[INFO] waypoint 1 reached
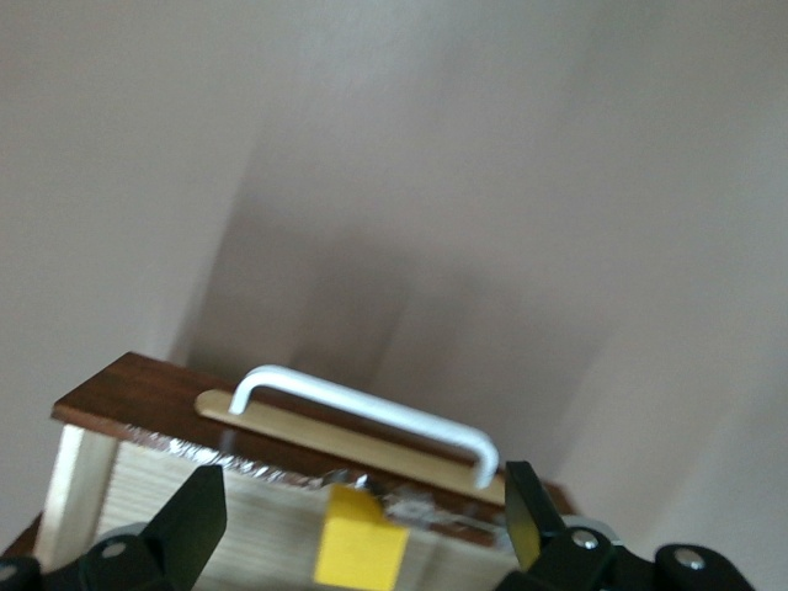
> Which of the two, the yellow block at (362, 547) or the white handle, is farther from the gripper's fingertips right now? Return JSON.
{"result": "yellow block"}
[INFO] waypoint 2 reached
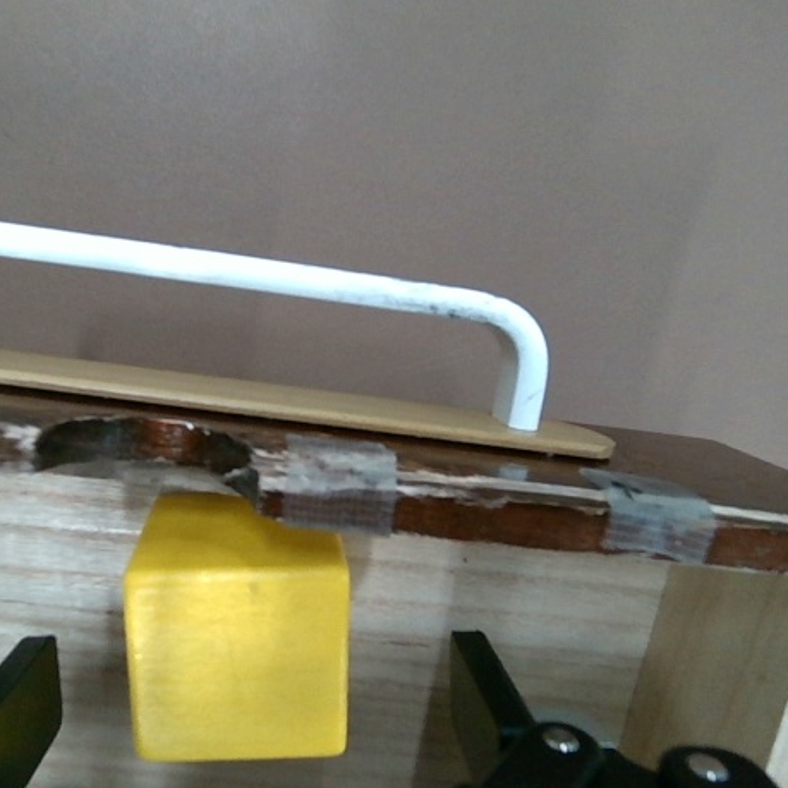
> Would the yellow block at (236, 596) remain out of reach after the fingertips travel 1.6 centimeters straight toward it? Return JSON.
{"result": true}
